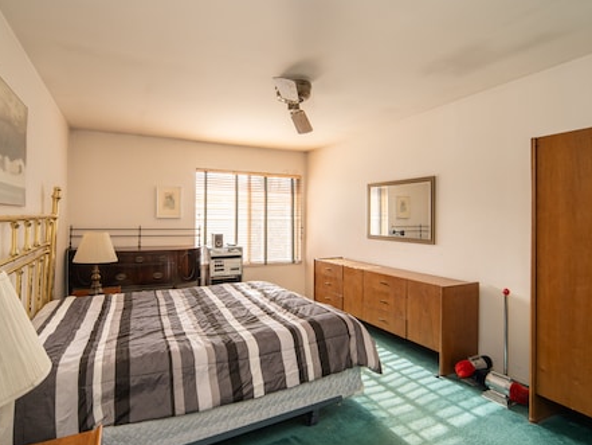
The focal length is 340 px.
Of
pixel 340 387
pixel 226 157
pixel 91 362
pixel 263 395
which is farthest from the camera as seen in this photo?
pixel 226 157

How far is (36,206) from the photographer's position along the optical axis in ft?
8.33

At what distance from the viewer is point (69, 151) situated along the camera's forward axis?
13.4 feet

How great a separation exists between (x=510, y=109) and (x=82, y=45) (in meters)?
3.39

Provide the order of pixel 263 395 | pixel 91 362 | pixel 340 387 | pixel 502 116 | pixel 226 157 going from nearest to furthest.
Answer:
pixel 91 362 → pixel 263 395 → pixel 340 387 → pixel 502 116 → pixel 226 157

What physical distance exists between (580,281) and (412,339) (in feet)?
5.08

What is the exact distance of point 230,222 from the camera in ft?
17.3

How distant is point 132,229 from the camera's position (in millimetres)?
4478

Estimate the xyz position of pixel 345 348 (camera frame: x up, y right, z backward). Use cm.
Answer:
(-87, 33, -237)

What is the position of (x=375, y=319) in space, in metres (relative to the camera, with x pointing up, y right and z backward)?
(-1.09, 0.87, -3.91)

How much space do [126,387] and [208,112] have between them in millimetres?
2801

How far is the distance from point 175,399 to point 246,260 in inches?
144

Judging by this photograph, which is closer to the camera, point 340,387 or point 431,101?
point 340,387

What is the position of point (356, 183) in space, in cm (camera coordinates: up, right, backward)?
(55, 82, -481)

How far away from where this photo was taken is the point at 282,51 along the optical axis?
7.68ft

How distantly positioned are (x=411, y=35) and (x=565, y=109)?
143cm

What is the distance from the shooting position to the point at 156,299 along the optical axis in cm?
292

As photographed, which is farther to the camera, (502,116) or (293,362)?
(502,116)

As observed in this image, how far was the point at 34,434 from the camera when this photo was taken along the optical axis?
144 cm

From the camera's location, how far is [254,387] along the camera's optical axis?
197 centimetres

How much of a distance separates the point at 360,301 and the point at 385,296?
1.46 feet

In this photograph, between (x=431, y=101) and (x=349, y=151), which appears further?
(x=349, y=151)

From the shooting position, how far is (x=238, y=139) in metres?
4.79
